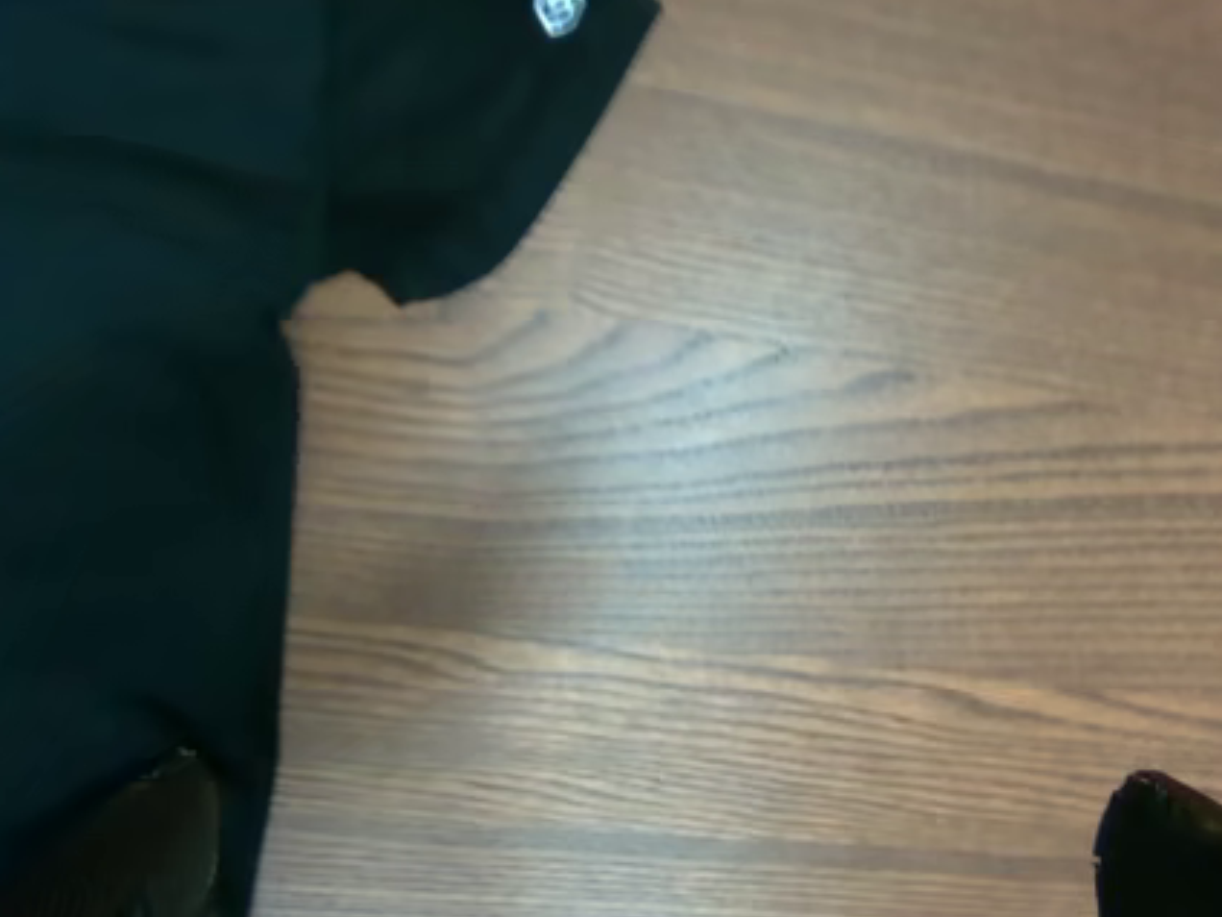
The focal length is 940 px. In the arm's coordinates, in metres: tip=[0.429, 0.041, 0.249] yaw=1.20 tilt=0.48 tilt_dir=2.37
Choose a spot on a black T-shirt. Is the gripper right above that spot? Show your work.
Black T-shirt: pixel (208, 125)
Spot straight below the gripper: (520, 552)
Offset right in the picture ≈ -0.101 m
Offset up in the picture ≈ 0.141 m
Picture right, in the arm's axes = (cos(yaw), sin(yaw)) = (cos(1.20), sin(1.20)) = (0.362, 0.932)
Picture up, in the arm's axes = (-sin(yaw), cos(yaw)) = (-0.932, 0.362)
Move = offset right · picture right + offset up · picture up = -0.101 · (0.362, 0.932) + 0.141 · (-0.932, 0.362) = (-0.168, -0.043) m
New position = tip + move = (0.429, 0.041) + (-0.168, -0.043) = (0.261, -0.002) m
Distance to move = √((-0.168)² + (-0.043)²) = 0.173 m
Lined up (within 0.02 m)? 0.173 ≥ 0.02, so no
